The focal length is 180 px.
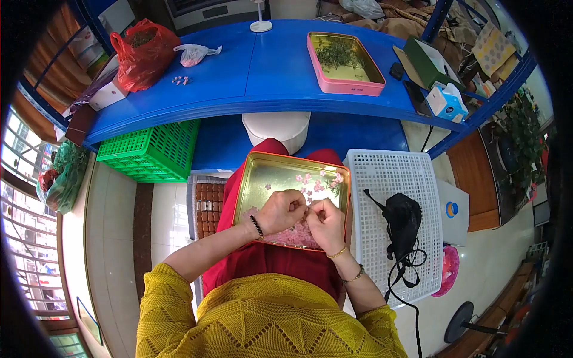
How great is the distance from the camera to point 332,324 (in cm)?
17.9

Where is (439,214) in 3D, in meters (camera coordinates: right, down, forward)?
(0.712, 0.158, 0.587)

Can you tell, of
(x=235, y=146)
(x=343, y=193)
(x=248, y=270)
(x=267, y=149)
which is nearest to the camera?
(x=248, y=270)

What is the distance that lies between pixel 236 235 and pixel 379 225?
0.538 m

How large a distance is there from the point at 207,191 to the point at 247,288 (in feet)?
1.137

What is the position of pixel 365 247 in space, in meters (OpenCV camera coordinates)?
(0.296, 0.239, 0.567)

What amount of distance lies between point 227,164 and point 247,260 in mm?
724

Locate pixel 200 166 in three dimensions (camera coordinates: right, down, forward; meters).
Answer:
(-0.484, -0.082, 1.013)

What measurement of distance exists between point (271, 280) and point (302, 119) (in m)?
0.678

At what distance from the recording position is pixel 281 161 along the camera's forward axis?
0.461 metres

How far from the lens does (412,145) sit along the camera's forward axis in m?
1.111

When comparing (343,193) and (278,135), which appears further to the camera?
(278,135)

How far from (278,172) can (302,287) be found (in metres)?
0.277

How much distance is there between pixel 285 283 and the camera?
0.276 meters

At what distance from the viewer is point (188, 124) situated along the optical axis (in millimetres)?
948

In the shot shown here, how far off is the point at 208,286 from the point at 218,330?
277 mm

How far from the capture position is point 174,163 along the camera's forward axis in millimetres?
811

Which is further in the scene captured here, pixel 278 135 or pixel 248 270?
pixel 278 135

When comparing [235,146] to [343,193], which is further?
[235,146]

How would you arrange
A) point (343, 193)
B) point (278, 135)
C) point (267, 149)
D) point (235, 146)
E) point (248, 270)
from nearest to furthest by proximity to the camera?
point (248, 270) → point (343, 193) → point (267, 149) → point (278, 135) → point (235, 146)

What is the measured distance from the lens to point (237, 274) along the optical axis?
1.058ft

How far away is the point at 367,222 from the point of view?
0.595 m

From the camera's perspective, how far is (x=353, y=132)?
1.005m
